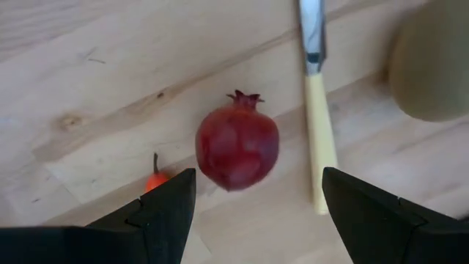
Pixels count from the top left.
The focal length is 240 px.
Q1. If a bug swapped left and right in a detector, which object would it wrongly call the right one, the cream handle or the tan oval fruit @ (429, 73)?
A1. the cream handle

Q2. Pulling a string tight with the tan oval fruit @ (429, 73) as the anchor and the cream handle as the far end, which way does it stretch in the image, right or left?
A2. left

